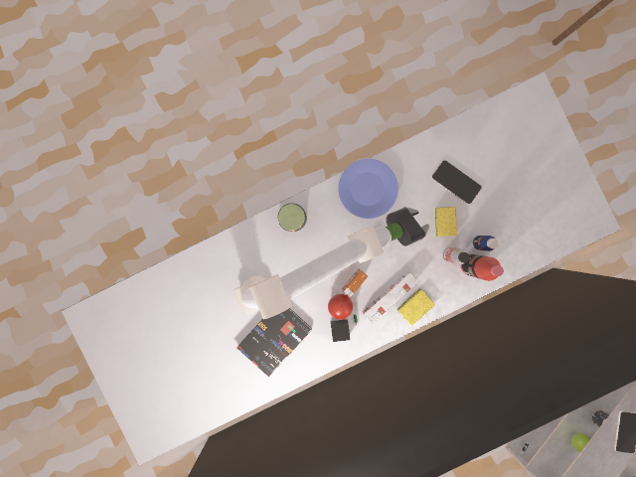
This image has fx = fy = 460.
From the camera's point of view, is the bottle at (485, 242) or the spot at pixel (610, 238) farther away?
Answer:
The spot at pixel (610, 238)
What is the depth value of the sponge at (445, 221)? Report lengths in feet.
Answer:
About 4.7 feet
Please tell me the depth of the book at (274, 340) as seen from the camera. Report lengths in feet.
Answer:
About 4.8 feet
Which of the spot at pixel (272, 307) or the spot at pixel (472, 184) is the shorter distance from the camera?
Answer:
The spot at pixel (272, 307)
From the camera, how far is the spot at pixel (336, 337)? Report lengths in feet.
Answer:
About 4.7 feet
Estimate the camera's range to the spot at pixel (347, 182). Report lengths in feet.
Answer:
About 4.8 feet
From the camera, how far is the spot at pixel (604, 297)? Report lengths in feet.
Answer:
About 5.0 feet
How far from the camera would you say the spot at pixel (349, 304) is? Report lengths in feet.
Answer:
About 4.6 feet
